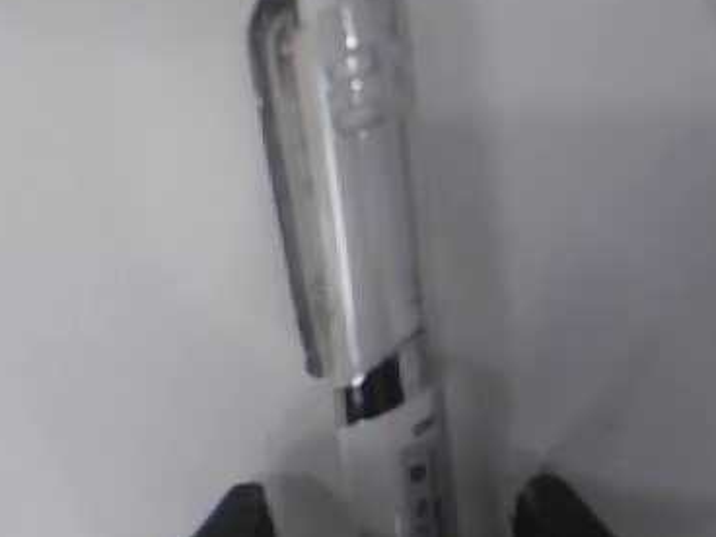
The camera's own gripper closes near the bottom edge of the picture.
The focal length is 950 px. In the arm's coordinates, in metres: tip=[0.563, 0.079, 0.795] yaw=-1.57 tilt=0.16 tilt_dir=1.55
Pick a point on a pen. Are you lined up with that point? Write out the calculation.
Pen: at (327, 49)
Where the gripper would land: (390, 509)
Offset right in the picture: about -0.006 m
Offset up in the picture: about 0.057 m
Picture right, in the arm's axes = (cos(yaw), sin(yaw)) = (cos(-1.57), sin(-1.57)) = (0.001, -1.000)
Picture up, in the arm's axes = (-sin(yaw), cos(yaw)) = (1.000, 0.001)
Move = offset right * picture right + offset up * picture up = -0.006 * (0.001, -1.000) + 0.057 * (1.000, 0.001) = (0.057, 0.006) m
Goal = tip + move = (0.563, 0.079) + (0.057, 0.006) = (0.620, 0.085) m
Distance to move = sqrt(0.057^2 + 0.006^2) = 0.057 m
Lined up (within 0.02 m)? 0.057 >= 0.02, so no
